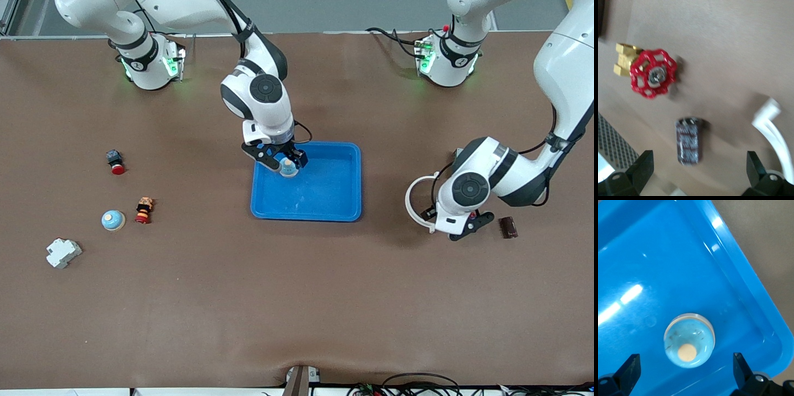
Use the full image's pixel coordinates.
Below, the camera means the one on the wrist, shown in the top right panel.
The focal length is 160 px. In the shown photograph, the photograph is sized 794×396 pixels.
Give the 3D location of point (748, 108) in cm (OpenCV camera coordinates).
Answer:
(5.5, 1.1, 16.0)

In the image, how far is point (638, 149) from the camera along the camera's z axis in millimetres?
238

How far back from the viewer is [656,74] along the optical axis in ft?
0.520

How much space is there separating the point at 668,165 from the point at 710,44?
0.552 ft

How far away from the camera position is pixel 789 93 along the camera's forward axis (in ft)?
0.465

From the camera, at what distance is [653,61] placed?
0.149m

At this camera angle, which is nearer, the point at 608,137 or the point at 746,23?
the point at 746,23

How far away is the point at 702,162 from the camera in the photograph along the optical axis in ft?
0.650

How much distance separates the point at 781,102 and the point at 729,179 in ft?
0.370

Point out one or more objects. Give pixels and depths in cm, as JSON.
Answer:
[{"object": "capacitor", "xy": [688, 141], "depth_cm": 17.0}]

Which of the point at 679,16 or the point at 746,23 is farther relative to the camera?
the point at 679,16

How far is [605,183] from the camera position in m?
0.104

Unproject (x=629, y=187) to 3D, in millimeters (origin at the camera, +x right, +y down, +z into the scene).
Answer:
(-37, 50, 90)

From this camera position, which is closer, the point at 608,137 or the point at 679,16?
the point at 679,16

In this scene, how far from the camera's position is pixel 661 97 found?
20.0 cm

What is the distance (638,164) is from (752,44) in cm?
14.3

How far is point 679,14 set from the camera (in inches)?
6.61

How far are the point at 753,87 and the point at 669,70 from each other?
87 millimetres
